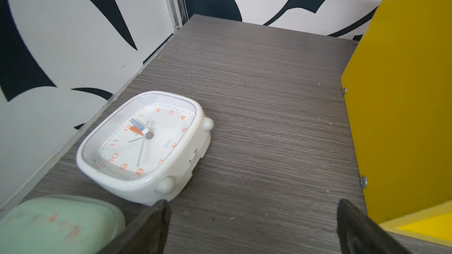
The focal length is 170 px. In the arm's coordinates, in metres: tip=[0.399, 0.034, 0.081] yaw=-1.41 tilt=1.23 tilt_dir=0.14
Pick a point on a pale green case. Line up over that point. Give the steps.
Pale green case: pixel (53, 228)
Where the gripper would land: (244, 238)
Offset right in the image ≈ -0.120 m
Offset up in the image ≈ -0.003 m
Image right, in the arm's axes = (cos(yaw), sin(yaw)) = (cos(-1.41), sin(-1.41)) = (0.160, -0.987)
Image up, in the arm's axes = (-sin(yaw), cos(yaw)) = (0.987, 0.160)
Move = offset right * image right + offset up * image up = -0.120 * (0.160, -0.987) + (-0.003) * (0.987, 0.160) = (-0.022, 0.118) m
New position = tip + move = (0.399, 0.034) + (-0.022, 0.118) = (0.377, 0.152) m
Length of the move = sqrt((-0.022)^2 + 0.118^2) = 0.120 m
Lined up already (within 0.02 m)? 0.120 >= 0.02, so no
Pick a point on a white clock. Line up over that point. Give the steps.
White clock: pixel (142, 145)
Where the gripper would land: (244, 238)
Offset right in the image ≈ -0.089 m
Offset up in the image ≈ 0.053 m
Image right, in the arm's axes = (cos(yaw), sin(yaw)) = (cos(-1.41), sin(-1.41)) = (0.160, -0.987)
Image up, in the arm's axes = (-sin(yaw), cos(yaw)) = (0.987, 0.160)
Move = offset right * image right + offset up * image up = -0.089 * (0.160, -0.987) + 0.053 * (0.987, 0.160) = (0.038, 0.096) m
New position = tip + move = (0.399, 0.034) + (0.038, 0.096) = (0.437, 0.130) m
Length of the move = sqrt(0.038^2 + 0.096^2) = 0.103 m
Lined up already (within 0.02 m)? 0.103 >= 0.02, so no
